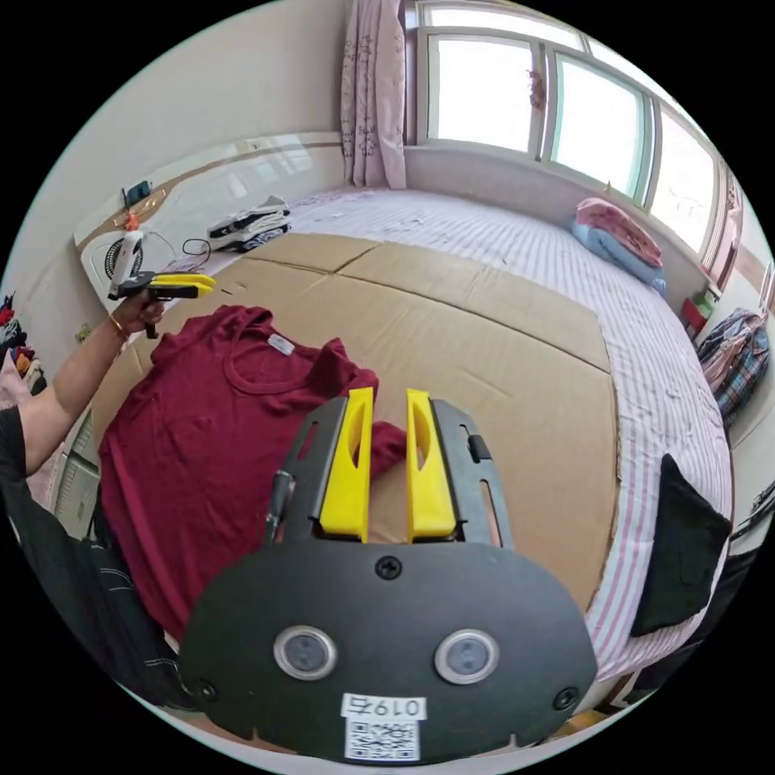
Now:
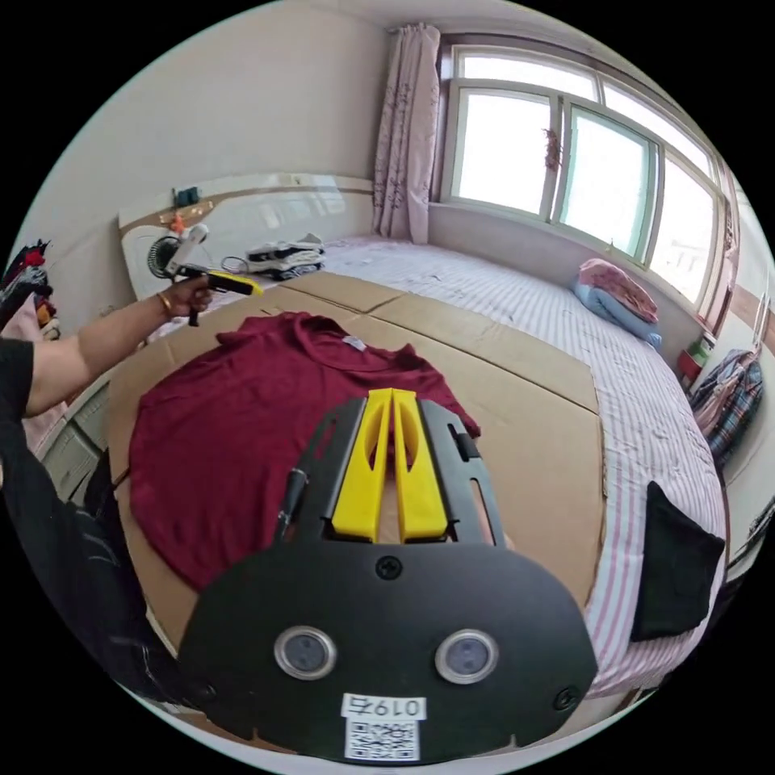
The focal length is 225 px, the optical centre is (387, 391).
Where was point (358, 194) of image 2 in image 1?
[326, 147]
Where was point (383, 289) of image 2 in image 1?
[357, 242]
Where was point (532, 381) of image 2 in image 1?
[533, 335]
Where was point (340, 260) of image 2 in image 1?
[309, 218]
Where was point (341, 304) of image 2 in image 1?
[308, 267]
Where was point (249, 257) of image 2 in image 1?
[210, 234]
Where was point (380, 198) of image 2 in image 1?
[350, 148]
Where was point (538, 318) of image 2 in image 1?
[535, 260]
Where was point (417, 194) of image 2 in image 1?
[390, 140]
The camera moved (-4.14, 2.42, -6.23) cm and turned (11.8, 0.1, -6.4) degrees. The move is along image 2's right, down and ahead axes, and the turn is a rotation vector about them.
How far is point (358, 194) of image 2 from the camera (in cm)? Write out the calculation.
In image 1: (326, 147)
Lens distortion: too large to triangulate
Depth by eye: about 149.6 cm
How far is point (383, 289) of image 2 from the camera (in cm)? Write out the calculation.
In image 1: (357, 242)
Lens distortion: too large to triangulate
Depth by eye: about 78.4 cm
